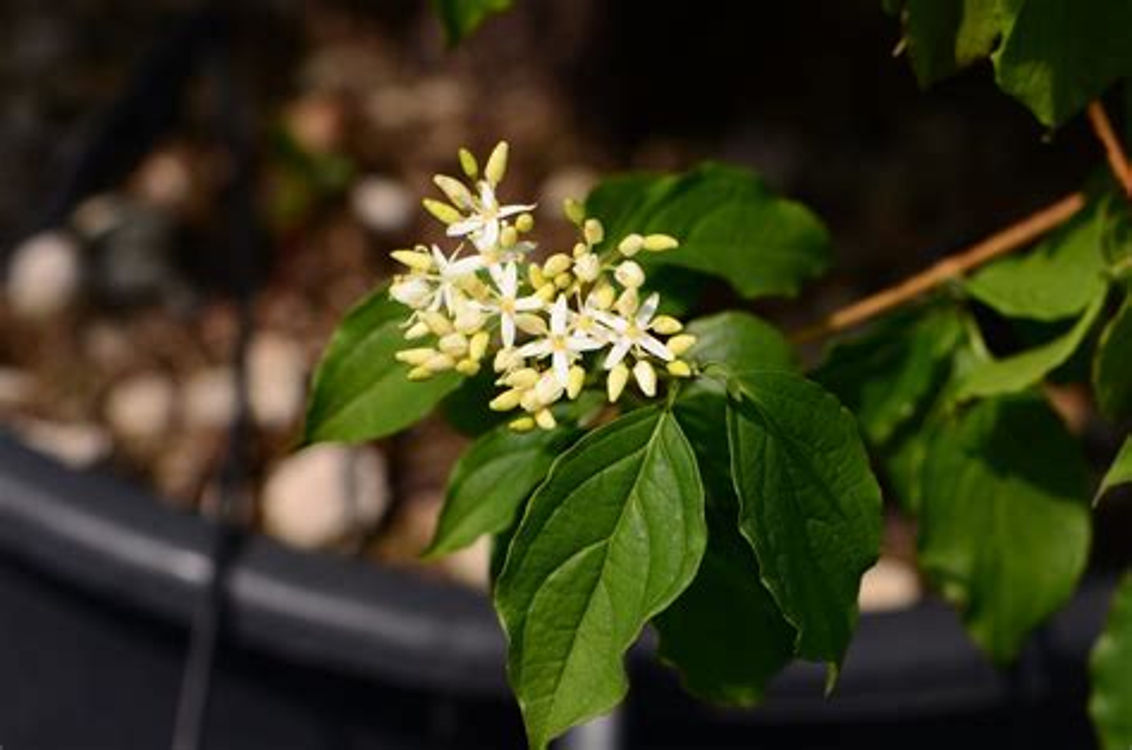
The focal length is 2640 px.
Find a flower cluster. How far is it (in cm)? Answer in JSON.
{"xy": [533, 302], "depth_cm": 38.7}
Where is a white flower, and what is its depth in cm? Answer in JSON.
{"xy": [560, 342], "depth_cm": 38.7}
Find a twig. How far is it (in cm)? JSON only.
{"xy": [946, 268], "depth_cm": 48.6}
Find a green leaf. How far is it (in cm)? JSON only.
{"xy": [806, 502], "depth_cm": 38.9}
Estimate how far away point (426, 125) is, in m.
0.878
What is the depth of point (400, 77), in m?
0.902
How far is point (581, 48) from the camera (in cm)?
85.7
